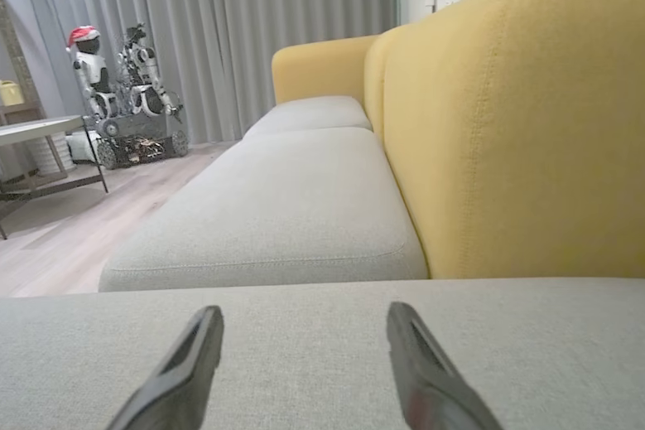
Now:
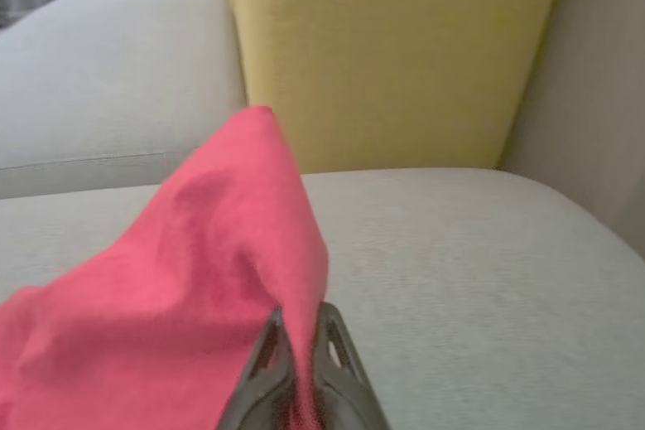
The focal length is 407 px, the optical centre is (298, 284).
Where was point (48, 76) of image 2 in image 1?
[263, 198]
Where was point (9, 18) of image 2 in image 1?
[189, 149]
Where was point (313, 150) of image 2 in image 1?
[494, 259]
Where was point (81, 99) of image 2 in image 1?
[292, 216]
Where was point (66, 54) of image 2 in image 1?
[271, 181]
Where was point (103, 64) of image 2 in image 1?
[301, 189]
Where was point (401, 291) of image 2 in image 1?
[623, 377]
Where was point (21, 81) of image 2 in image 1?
[244, 201]
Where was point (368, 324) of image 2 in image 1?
[600, 400]
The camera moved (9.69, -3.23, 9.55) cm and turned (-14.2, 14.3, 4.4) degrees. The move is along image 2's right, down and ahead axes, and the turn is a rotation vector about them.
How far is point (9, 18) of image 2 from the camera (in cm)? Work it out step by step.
Same point in image 1: (189, 149)
Lens distortion: too large to triangulate
Depth by eye ≈ 266.0 cm
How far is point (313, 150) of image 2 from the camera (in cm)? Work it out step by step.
Same point in image 1: (494, 259)
Lens distortion: small
Corrected for the turn = (494, 259) rotated by (14.2, -14.3, -4.4) degrees = (380, 149)
Shift in x = 380 − 313 = 67 px
Pixels from centre = 380 − 298 = 82 px
Depth = (focal length × move right − pixels from centre × move ahead) ÷ shift = (407 × 9.69 − 82 × 9.55) ÷ 67 = (3943.83 − 783.1) ÷ 67 = 3160.73 ÷ 67 = 47.2 cm
